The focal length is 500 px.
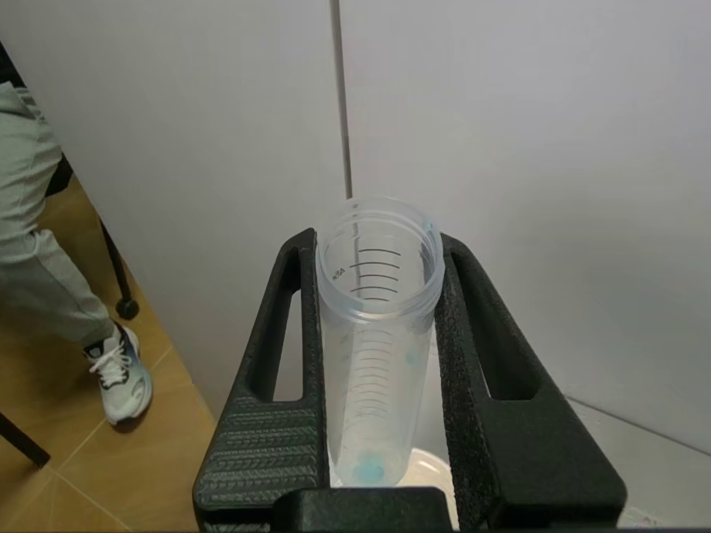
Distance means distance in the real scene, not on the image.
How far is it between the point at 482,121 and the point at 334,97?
0.100m

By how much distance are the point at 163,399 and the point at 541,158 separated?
1.304m

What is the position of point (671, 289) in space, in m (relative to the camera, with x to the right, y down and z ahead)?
(0.184, 0.014, 0.297)

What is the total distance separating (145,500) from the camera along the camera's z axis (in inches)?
45.44

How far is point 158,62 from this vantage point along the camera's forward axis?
0.401 metres

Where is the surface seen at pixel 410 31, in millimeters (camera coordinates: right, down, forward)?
(29, -128, 270)

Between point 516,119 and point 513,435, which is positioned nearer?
point 513,435

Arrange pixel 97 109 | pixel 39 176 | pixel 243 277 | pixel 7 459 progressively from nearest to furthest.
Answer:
pixel 97 109 < pixel 243 277 < pixel 39 176 < pixel 7 459

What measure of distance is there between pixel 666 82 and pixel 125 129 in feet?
1.520

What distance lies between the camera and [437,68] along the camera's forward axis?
0.906ft

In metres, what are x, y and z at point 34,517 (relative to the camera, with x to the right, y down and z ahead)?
(-0.758, 0.593, 1.140)

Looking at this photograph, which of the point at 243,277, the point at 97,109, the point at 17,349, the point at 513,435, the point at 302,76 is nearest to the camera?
the point at 513,435

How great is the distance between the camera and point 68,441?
1.271 metres

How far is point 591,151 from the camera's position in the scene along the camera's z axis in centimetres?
26.4

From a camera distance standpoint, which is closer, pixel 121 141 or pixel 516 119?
pixel 516 119

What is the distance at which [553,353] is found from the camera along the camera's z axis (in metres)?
0.387

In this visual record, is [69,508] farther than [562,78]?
Yes

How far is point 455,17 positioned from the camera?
9.95 inches

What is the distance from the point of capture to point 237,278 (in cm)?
61.3

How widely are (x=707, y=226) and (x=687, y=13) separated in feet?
0.358

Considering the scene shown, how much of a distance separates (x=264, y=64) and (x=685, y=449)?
16.43 inches

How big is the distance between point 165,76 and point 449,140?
254 mm

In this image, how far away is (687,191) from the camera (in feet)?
0.835
